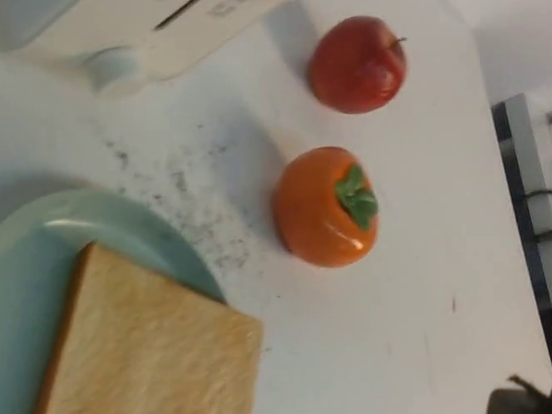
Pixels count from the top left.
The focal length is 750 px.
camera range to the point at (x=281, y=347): 50.4 centimetres
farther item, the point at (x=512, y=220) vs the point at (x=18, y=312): the point at (x=512, y=220)
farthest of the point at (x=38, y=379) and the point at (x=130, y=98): the point at (x=130, y=98)
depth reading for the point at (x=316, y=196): 51.4 centimetres
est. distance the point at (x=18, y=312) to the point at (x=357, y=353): 30.6 centimetres
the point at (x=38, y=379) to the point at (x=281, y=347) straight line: 20.0 centimetres
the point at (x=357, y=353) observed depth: 58.0 centimetres
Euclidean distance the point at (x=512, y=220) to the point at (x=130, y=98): 66.9 centimetres
